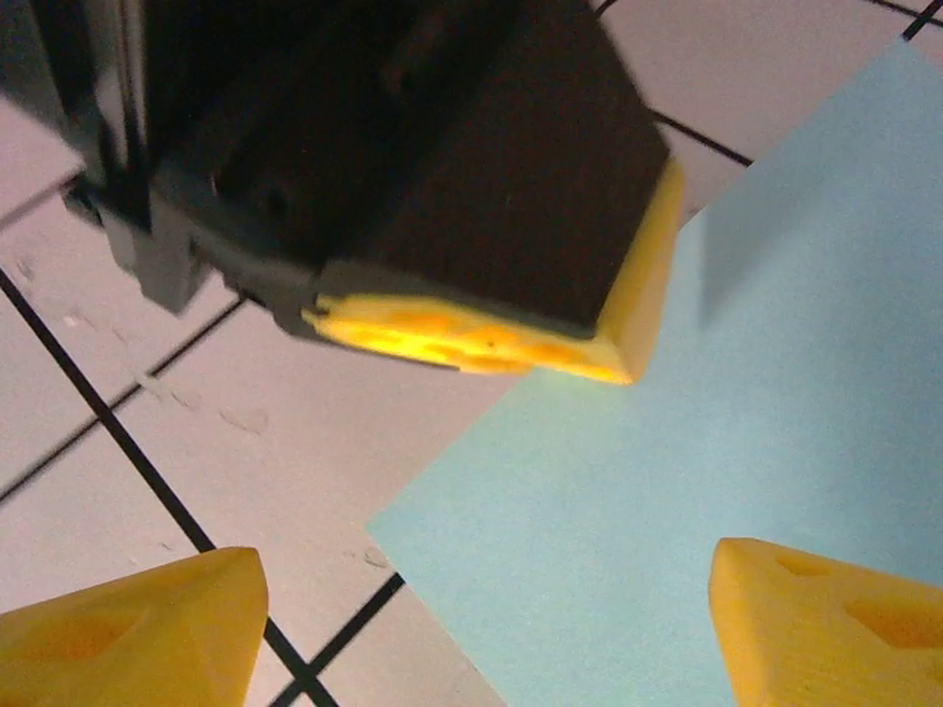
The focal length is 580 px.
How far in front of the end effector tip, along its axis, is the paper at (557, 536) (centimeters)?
4.3 centimeters.

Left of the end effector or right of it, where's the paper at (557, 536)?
Right.

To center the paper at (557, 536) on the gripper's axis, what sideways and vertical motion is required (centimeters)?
Right by 2.0 centimeters, down by 3.3 centimeters.

